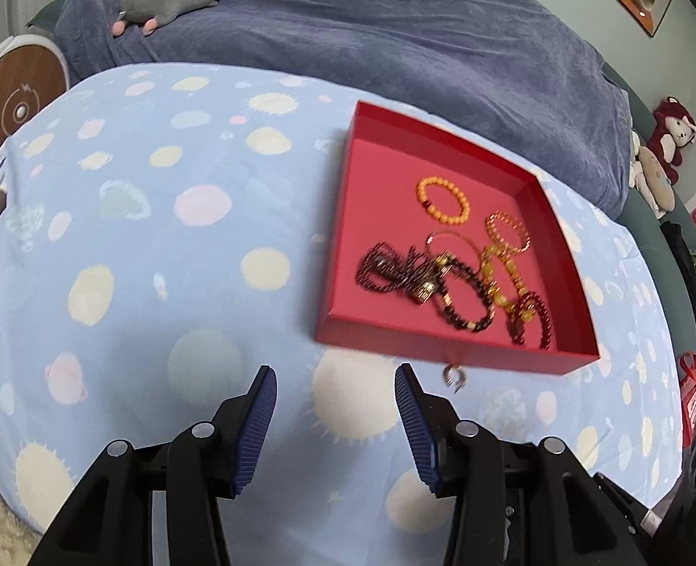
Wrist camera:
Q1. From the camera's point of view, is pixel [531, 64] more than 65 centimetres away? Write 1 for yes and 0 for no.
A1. 1

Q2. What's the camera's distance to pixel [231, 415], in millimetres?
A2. 84 millimetres

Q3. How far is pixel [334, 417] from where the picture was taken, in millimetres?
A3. 170 millimetres

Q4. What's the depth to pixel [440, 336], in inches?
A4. 6.7 inches

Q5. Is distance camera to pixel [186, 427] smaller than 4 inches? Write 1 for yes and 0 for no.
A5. 0

